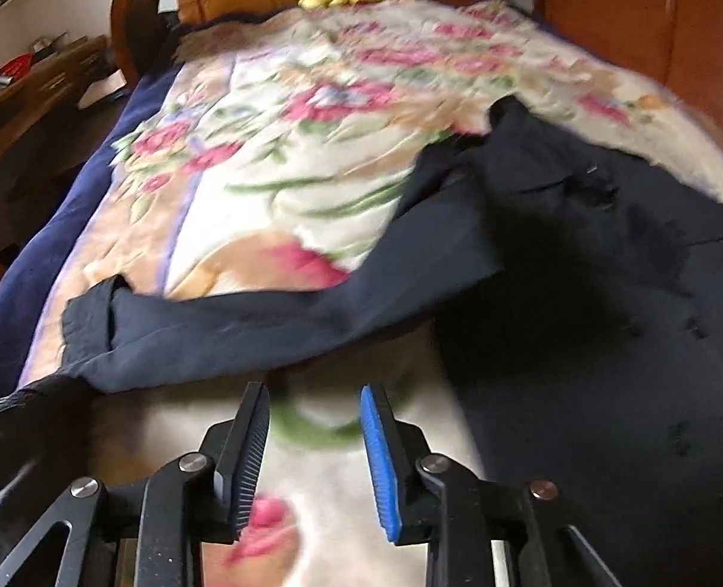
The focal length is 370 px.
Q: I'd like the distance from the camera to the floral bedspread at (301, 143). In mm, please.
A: 429 mm or so.
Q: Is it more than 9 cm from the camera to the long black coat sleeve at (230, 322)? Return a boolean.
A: True
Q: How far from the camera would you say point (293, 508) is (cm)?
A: 17.1 cm.
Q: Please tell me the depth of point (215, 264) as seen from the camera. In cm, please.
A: I'd say 29.5 cm.
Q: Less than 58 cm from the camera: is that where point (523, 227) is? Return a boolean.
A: True
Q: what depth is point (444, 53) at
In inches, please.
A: Around 27.8 in.
